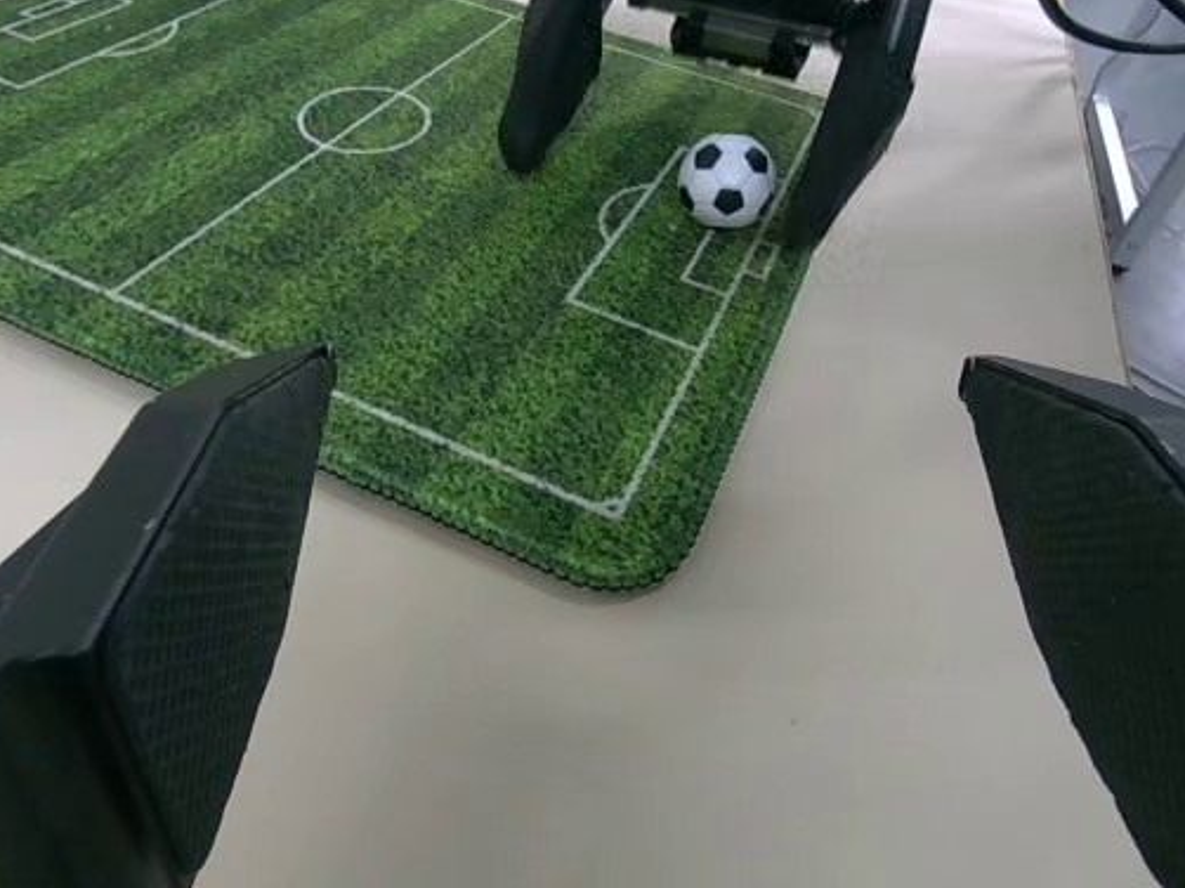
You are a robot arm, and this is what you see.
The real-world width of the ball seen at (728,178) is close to 2.4 cm.
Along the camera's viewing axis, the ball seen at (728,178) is 22.7 cm out.
